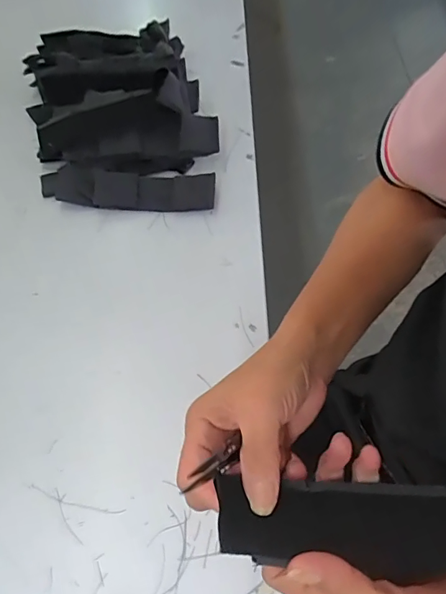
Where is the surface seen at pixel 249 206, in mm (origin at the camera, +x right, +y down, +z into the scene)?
(29, -105, 586)

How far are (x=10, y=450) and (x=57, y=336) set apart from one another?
0.133 m

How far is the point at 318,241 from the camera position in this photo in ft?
6.427

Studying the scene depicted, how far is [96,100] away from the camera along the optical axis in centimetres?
62.3

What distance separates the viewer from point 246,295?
1.664ft

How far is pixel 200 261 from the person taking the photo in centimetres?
54.5

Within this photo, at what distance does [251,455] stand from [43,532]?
0.251 metres

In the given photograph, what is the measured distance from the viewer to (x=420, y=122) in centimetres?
32.5

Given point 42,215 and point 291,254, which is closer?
point 42,215

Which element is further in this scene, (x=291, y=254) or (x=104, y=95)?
(x=291, y=254)

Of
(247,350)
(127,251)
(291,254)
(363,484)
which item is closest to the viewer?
(363,484)

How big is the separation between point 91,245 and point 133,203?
0.073 meters

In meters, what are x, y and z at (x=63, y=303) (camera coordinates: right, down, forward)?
(-0.183, 0.010, 0.509)

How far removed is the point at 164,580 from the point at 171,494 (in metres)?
0.070

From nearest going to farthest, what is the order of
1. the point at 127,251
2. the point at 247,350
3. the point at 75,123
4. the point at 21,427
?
1. the point at 21,427
2. the point at 247,350
3. the point at 127,251
4. the point at 75,123

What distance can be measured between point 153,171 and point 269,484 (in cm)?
48.6

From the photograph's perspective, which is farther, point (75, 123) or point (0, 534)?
point (75, 123)

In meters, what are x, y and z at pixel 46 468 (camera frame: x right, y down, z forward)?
(-0.165, 0.161, 0.392)

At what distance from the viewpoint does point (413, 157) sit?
32.9 centimetres

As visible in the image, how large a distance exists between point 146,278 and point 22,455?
0.238m

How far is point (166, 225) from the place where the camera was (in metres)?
0.574

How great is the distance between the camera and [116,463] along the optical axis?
1.305 feet

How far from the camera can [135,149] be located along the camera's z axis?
1.948 feet
